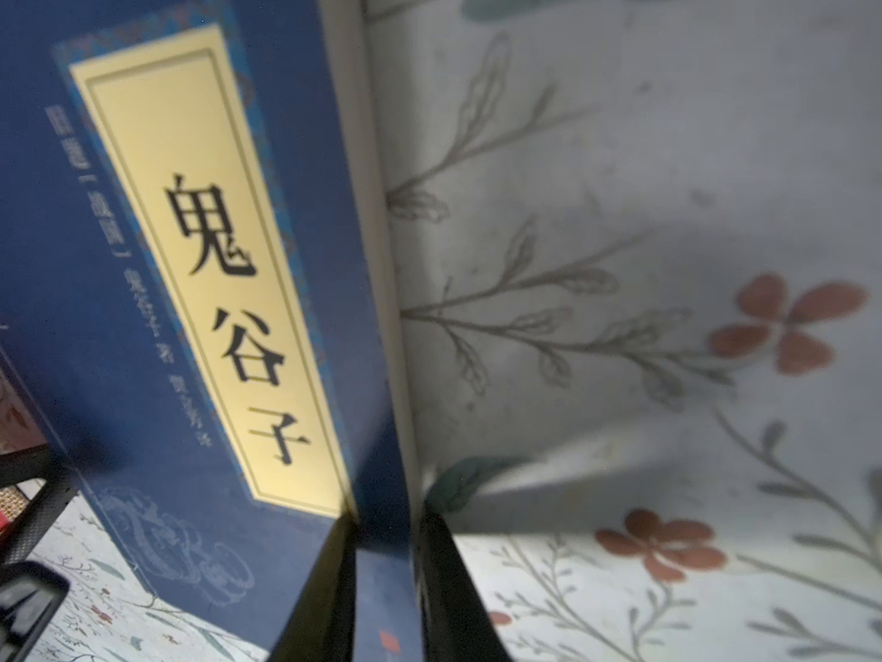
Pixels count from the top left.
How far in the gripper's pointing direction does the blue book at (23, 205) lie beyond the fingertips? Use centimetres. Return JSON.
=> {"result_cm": 2.2}
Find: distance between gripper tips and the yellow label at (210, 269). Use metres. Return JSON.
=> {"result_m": 0.070}
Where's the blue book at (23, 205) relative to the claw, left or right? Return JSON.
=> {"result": "left"}
